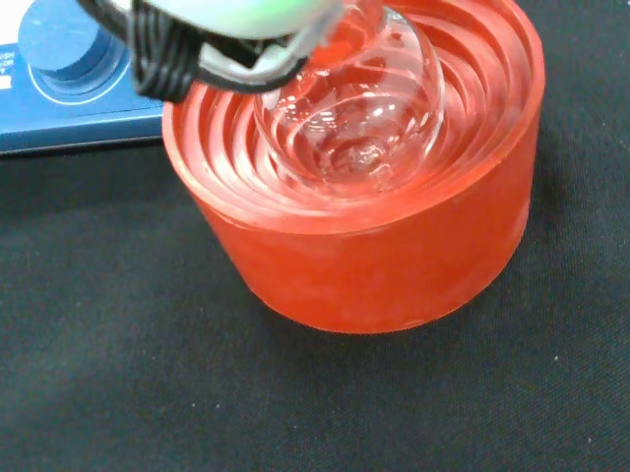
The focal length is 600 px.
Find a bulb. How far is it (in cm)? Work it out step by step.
Pixel: (350, 128)
Endpoints: (296, 178), (427, 39)
Apparent size = √((427 - 296)² + (178 - 39)²) = 191 px
True size ≈ 4.6 cm
Depth = focal length × true size / apparent size = 600 × 4.6 / 191 = 14.5 cm
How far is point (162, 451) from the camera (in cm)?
15.4
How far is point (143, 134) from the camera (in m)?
0.204
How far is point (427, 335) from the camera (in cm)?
15.7
